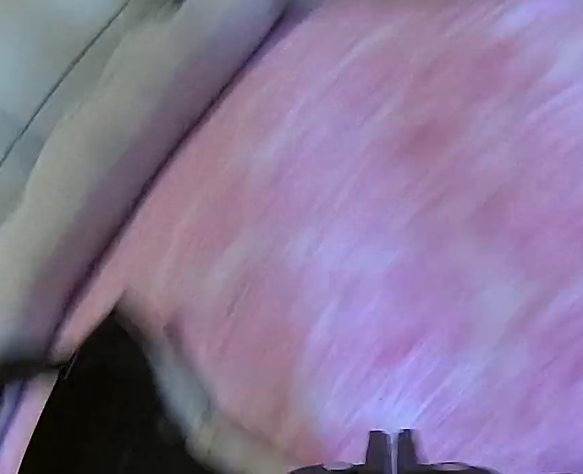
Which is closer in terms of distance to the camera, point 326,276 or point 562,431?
point 562,431

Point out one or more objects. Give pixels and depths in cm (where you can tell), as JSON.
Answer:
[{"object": "garment", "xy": [94, 453]}, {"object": "pink blanket", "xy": [520, 205], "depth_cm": 25.8}]

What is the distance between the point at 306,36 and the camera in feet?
2.123

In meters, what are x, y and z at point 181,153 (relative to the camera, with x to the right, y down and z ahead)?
(-0.166, -0.126, 0.749)

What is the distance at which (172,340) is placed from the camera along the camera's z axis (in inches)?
18.08

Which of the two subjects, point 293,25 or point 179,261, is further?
point 293,25

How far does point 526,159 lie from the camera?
0.273m

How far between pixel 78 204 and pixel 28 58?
1.226m

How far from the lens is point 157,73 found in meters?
0.696

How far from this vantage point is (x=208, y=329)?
0.421 meters

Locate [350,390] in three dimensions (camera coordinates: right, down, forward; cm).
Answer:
(3.3, 8.6, 27.6)

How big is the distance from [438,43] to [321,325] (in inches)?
10.61

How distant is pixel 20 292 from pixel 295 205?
536 millimetres

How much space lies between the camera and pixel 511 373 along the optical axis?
0.210 m

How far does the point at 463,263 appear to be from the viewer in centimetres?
26.6

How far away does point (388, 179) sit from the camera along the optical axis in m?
0.357

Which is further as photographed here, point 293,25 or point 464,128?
point 293,25

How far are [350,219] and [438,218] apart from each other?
77 mm
